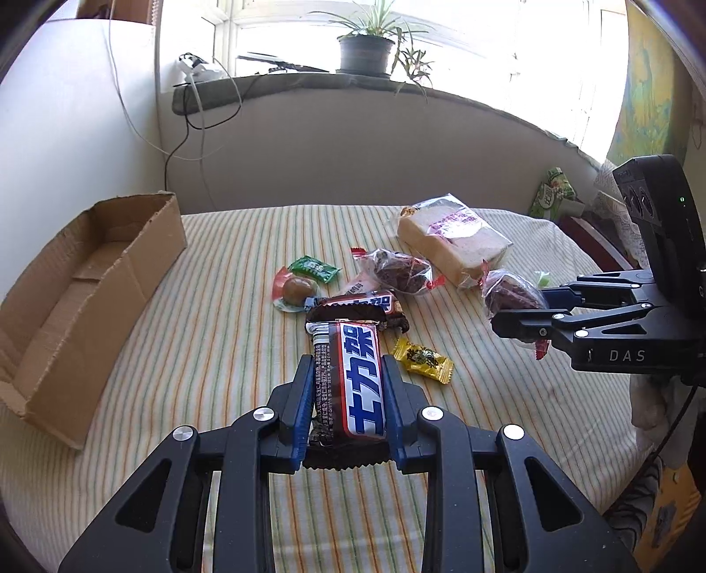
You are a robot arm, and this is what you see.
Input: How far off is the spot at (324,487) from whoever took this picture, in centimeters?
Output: 12.1 centimeters.
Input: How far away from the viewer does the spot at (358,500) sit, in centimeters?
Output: 11.7 centimeters.
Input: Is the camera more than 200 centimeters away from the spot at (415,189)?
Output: No.
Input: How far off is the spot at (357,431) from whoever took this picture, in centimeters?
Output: 8.6 centimeters.
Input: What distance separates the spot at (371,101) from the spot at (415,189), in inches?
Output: 10.8 inches.
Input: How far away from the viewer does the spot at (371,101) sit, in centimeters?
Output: 52.0 centimeters.
